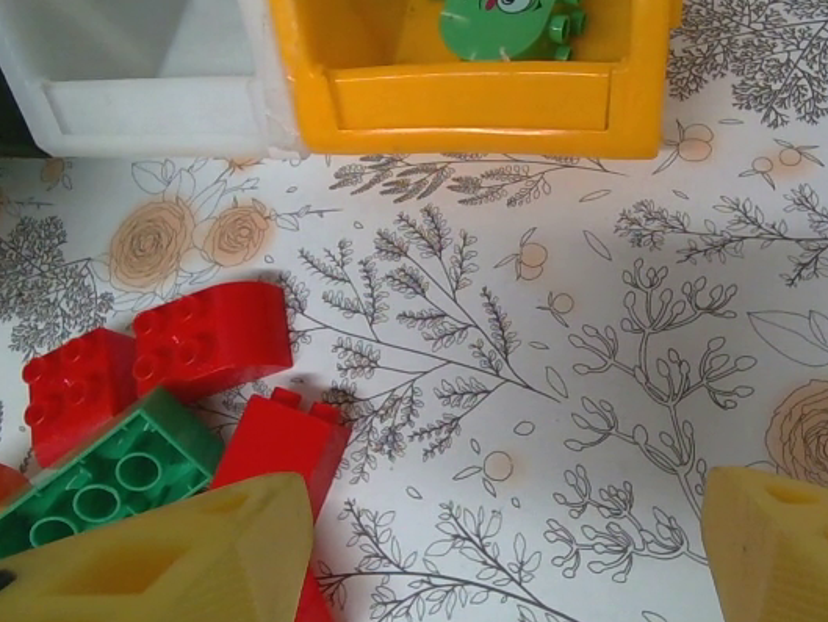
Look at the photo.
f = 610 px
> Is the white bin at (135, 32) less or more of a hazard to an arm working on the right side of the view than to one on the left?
less
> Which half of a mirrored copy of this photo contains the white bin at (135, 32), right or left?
right
